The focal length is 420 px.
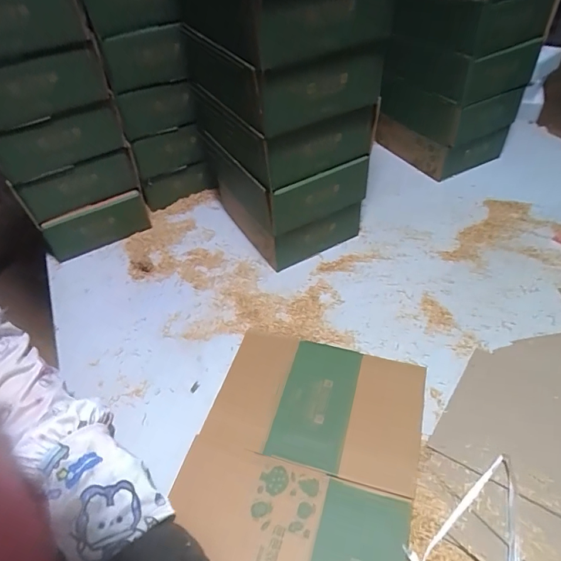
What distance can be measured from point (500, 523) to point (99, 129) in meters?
0.824

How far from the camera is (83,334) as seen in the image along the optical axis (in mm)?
698

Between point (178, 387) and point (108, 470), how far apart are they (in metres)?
0.308

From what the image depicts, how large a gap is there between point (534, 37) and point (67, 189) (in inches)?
39.50

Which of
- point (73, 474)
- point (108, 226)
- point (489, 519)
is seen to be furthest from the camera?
point (108, 226)

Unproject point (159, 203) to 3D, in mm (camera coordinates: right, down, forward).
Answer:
(-266, -170, 913)

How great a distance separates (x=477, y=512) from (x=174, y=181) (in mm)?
775

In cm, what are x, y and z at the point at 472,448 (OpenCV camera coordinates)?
(23.7, 20.7, 51.3)

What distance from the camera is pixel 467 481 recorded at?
19.32 inches

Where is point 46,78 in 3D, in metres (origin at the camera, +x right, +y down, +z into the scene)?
(-0.364, -0.313, 0.644)

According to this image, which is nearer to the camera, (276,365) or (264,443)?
(264,443)

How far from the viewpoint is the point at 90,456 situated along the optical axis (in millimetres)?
307

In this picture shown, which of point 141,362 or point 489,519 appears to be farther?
point 141,362

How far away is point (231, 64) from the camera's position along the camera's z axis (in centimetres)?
58.1

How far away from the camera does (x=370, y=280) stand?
2.439 ft

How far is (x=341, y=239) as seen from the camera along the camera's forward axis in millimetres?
827

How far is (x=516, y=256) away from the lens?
2.597 feet

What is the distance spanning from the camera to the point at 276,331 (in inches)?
26.05

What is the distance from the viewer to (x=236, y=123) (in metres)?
0.661

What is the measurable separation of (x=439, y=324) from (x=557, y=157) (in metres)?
0.684

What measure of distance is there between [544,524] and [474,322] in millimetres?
300

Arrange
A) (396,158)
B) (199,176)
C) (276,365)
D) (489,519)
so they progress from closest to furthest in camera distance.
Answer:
(489,519)
(276,365)
(199,176)
(396,158)

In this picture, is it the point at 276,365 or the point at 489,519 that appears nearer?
the point at 489,519
